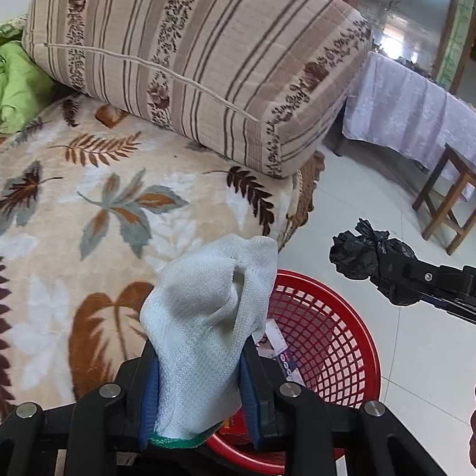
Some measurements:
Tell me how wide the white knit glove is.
39 mm
